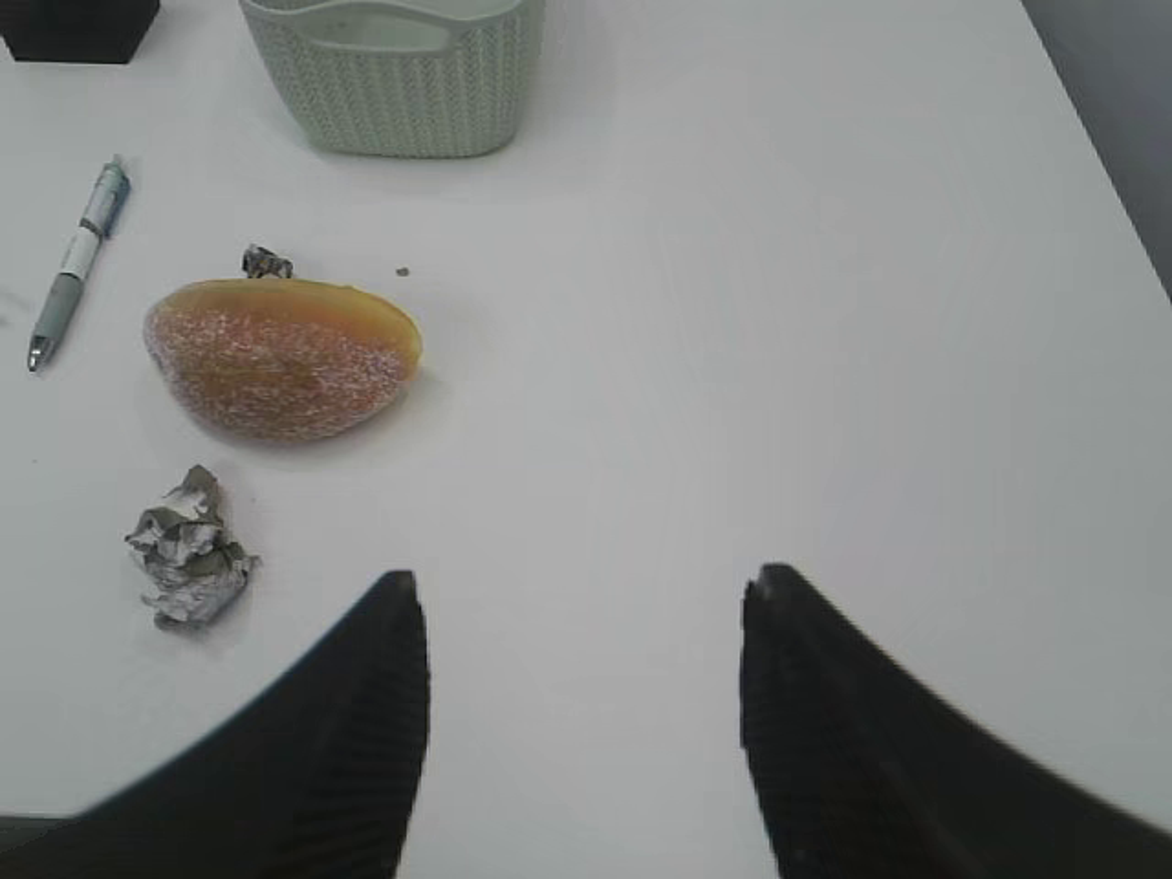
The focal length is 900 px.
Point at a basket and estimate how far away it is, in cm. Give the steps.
Location: (379, 77)
Opposite edges: (271, 78), (530, 78)
Apparent span = 530 - 271 = 259 px
Actual span ~ 13.4 cm
Depth = focal length * actual span / apparent span = 900 * 13.4 / 259 = 46.6 cm
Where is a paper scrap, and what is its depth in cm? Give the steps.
Location: (185, 548)
Opposite edges: (161, 505), (218, 612)
Apparent span = sqrt((218 - 161)**2 + (612 - 505)**2) = 121 px
Actual span ~ 4.8 cm
Depth = focal length * actual span / apparent span = 900 * 4.8 / 121 = 35.7 cm
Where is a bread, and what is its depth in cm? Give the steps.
Location: (270, 358)
Opposite edges: (154, 360), (418, 360)
Apparent span = 418 - 154 = 264 px
Actual span ~ 10.5 cm
Depth = focal length * actual span / apparent span = 900 * 10.5 / 264 = 35.8 cm
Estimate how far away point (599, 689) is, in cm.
33.1
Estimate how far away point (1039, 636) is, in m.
0.348
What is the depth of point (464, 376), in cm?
41.8
